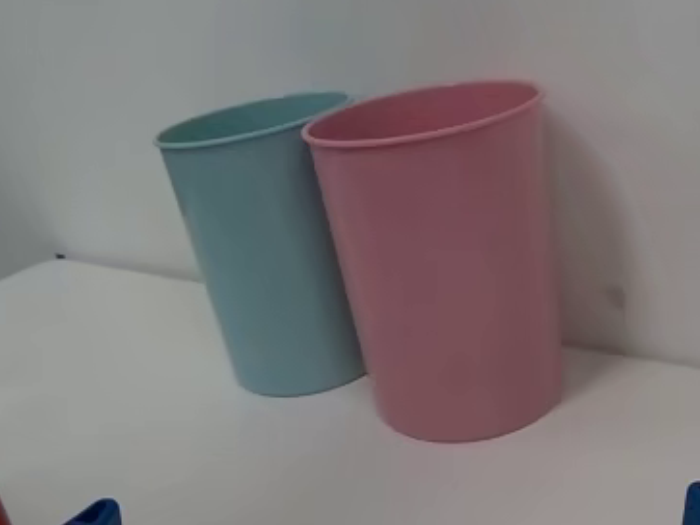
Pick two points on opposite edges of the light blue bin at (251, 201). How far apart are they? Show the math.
Actual size ~ 26.4 cm
Edge pixels: (251, 102), (268, 393)
Size in pixels = sqrt((268 - 251)**2 + (393 - 102)**2) = 291 px
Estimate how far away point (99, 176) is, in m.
1.00
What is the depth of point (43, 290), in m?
1.01
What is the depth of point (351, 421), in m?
0.59
